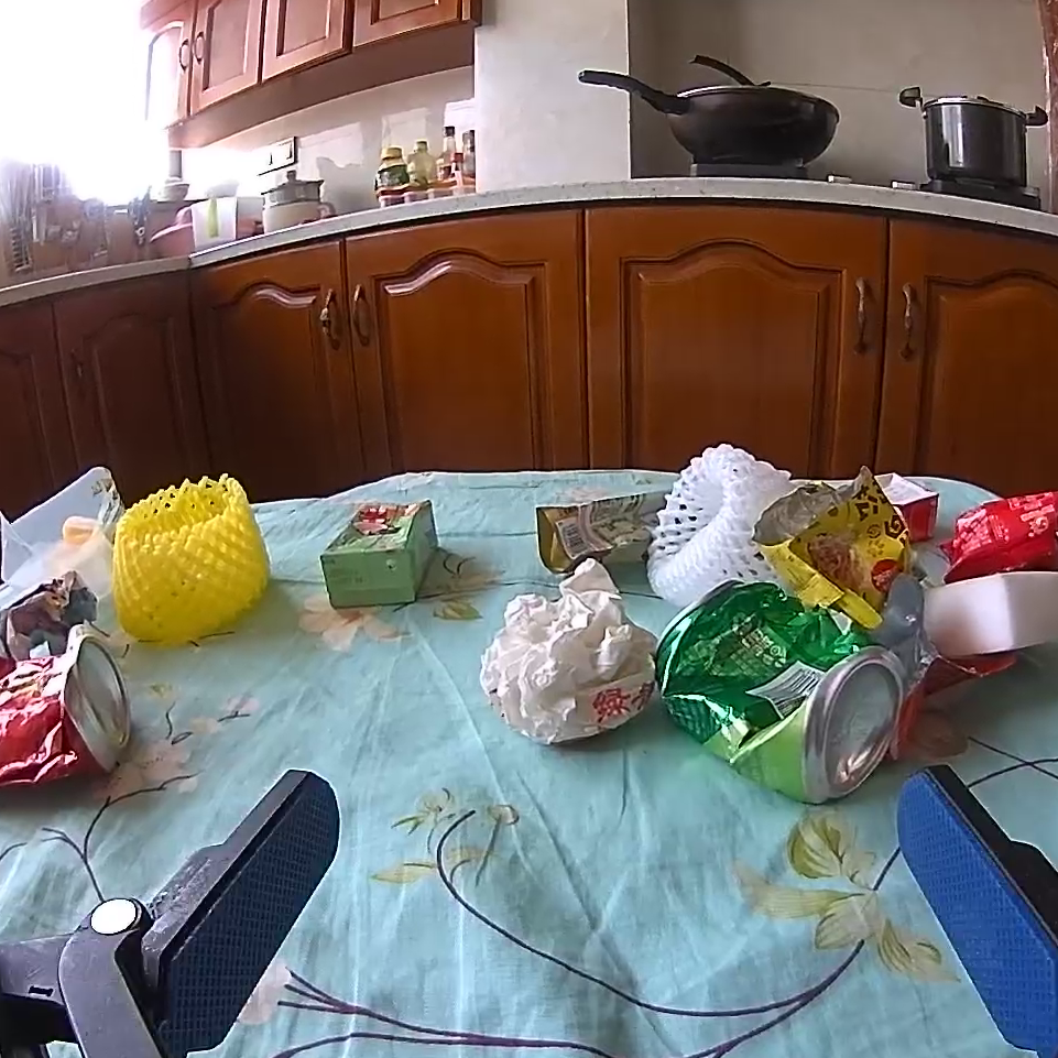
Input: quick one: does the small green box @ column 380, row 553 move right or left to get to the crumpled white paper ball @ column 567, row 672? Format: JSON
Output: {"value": "right"}
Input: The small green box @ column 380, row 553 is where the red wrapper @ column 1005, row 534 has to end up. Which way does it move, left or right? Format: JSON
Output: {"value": "left"}
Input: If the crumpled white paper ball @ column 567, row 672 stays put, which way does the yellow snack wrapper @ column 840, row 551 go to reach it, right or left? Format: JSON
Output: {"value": "left"}
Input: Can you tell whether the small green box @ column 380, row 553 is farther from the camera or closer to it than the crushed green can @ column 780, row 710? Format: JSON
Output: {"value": "farther"}
